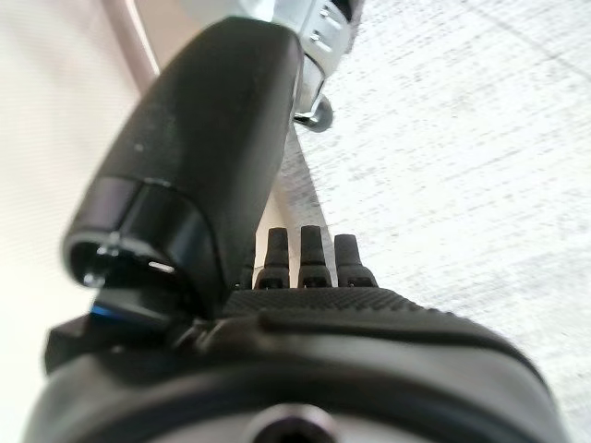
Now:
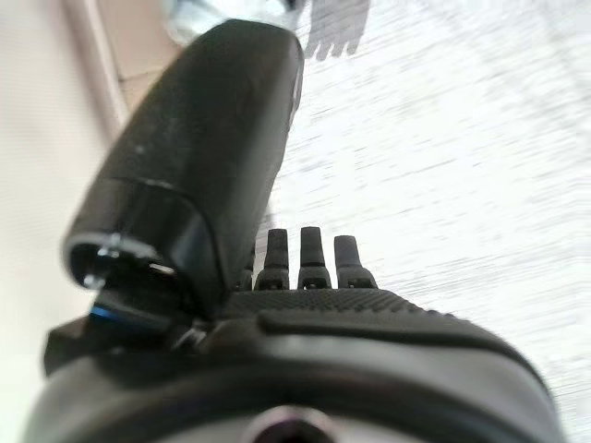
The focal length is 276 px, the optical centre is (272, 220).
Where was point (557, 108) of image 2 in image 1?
out of view
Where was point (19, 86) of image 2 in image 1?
[105, 134]
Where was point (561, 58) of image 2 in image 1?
out of view
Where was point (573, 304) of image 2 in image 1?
out of view
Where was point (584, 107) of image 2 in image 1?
out of view
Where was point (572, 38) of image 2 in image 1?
out of view
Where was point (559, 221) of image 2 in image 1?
out of view
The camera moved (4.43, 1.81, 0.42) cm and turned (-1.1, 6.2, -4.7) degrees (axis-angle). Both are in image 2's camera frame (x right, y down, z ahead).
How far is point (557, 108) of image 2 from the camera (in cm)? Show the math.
In image 1: out of view, so can't triangulate
Depth ~ 49.7 cm
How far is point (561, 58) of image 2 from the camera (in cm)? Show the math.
In image 1: out of view, so can't triangulate
Depth ~ 47.0 cm
